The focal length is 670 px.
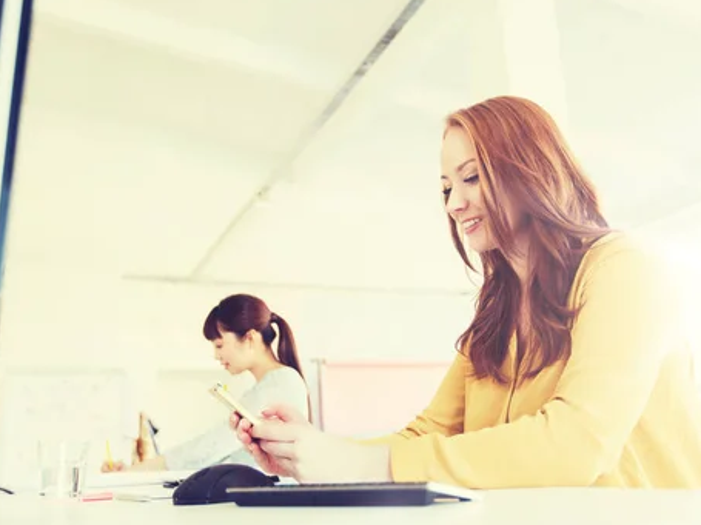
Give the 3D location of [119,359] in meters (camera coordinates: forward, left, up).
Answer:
(6.18, 2.10, -0.89)

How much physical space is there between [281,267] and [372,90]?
10.7ft

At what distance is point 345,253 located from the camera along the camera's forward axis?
6.04 metres

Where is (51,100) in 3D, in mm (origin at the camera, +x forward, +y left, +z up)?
(3498, 1520, 824)

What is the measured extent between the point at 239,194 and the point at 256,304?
6.50 feet

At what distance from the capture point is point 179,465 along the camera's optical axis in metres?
2.36

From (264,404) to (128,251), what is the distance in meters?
3.83

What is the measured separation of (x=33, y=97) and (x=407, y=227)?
112 inches

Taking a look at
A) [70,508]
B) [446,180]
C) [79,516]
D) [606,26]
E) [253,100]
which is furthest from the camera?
[253,100]

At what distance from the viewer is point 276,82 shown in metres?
3.36

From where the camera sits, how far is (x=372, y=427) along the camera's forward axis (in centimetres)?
680

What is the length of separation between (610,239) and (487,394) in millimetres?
325

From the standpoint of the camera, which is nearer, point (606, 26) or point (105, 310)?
point (606, 26)

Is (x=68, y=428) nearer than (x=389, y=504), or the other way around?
(x=389, y=504)

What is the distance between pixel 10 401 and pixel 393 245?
3517mm

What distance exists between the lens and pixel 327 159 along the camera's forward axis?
4.10 metres

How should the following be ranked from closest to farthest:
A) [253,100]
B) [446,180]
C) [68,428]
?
[446,180], [253,100], [68,428]

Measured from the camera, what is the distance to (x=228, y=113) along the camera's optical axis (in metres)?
3.66

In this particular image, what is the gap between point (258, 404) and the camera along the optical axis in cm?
227

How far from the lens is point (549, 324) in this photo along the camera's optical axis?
1.00m

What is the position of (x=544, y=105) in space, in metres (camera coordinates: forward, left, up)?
(2.41, -0.71, 0.57)

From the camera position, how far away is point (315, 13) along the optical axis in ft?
9.56

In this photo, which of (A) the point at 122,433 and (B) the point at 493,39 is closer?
(B) the point at 493,39
